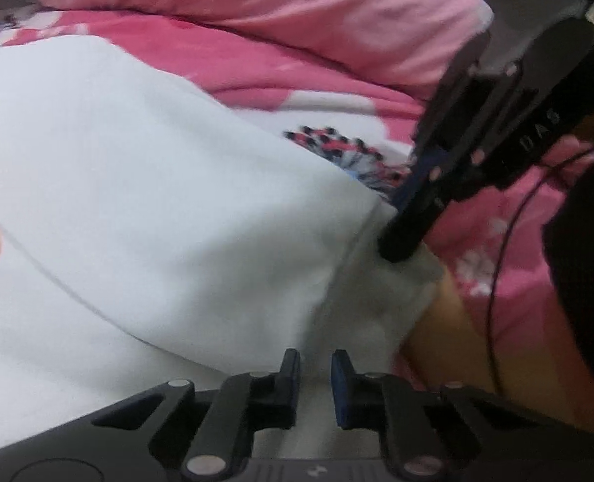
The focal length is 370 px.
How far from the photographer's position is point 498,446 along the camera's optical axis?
0.184 ft

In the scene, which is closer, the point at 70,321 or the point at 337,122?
the point at 70,321

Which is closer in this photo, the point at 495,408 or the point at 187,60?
the point at 495,408

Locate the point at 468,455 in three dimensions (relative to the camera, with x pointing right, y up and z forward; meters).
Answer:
(0.035, -0.044, 0.061)

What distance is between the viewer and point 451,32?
1.191 ft

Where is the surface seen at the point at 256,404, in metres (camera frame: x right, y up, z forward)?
(-0.011, -0.043, 0.091)

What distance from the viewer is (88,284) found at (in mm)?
175

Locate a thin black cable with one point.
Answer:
[493, 290]

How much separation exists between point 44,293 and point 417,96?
1.433ft

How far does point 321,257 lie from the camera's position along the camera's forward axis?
0.599ft

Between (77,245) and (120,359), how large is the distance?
0.238 ft

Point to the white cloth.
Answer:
(115, 181)

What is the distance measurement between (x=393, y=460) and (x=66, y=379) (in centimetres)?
16.2

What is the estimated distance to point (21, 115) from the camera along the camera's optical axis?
212 mm

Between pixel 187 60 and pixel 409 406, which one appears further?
pixel 187 60

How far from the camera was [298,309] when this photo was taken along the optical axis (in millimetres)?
172

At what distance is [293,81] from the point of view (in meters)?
0.350

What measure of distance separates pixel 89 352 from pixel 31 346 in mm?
35

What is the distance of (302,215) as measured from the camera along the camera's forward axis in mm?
186
